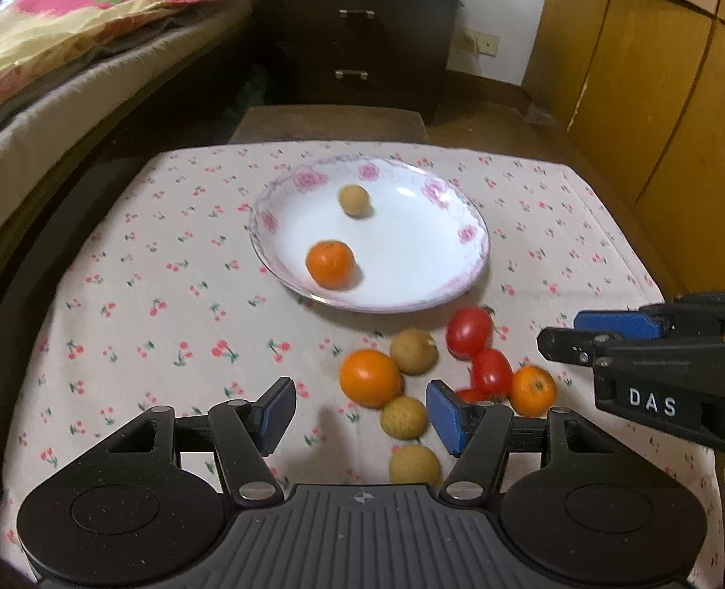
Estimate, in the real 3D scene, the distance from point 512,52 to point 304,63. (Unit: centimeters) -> Roughly 89.4 cm in a straight line.
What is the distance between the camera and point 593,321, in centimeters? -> Around 17.4 cm.
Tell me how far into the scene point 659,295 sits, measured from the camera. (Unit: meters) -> That's 0.284 m.
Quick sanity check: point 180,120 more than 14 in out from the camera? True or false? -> True
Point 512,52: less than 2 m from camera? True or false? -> True
